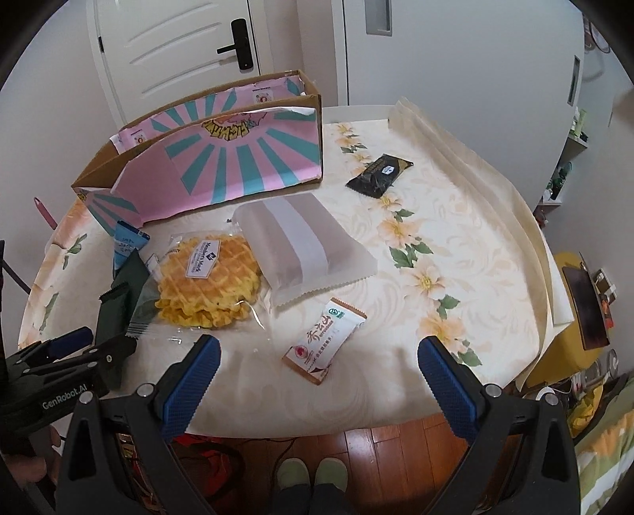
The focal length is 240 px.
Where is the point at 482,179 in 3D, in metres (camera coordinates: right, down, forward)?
(0.174, -0.096, 0.201)

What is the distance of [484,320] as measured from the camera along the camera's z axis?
0.145 metres

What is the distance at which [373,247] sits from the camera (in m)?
0.194

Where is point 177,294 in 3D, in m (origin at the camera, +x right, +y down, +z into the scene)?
(-0.096, 0.017, 0.147)

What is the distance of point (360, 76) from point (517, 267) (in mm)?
373

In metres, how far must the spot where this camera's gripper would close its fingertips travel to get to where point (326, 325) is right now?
0.026

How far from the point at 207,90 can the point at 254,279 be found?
0.313 meters

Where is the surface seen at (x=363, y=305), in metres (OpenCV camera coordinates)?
(0.032, 0.024, 0.164)

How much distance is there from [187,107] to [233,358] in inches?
14.27

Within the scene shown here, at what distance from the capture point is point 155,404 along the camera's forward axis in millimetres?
58

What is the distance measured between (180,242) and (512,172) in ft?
2.652

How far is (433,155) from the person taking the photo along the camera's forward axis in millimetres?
266

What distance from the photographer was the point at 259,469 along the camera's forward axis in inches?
23.95

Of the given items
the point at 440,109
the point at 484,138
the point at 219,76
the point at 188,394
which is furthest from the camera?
the point at 219,76

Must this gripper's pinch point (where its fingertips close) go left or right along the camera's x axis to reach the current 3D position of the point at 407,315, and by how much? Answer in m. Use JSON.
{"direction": "right", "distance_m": 0.060}

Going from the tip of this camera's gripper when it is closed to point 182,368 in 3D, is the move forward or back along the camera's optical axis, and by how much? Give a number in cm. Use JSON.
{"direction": "back", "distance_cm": 5.2}

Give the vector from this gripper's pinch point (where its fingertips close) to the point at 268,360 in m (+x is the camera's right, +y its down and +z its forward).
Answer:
(-0.032, 0.020, 0.015)

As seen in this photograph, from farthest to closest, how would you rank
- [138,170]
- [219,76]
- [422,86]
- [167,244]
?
[219,76]
[422,86]
[167,244]
[138,170]

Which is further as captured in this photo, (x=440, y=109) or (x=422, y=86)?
(x=440, y=109)

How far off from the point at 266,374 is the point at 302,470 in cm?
72.9

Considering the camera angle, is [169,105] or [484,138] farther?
[484,138]

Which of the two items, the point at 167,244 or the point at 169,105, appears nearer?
the point at 167,244

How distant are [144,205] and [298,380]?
0.253 metres

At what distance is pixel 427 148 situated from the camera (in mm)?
274

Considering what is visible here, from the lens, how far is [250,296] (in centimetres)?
15.9

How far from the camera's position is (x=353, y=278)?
171 millimetres

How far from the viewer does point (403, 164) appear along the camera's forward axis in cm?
26.0
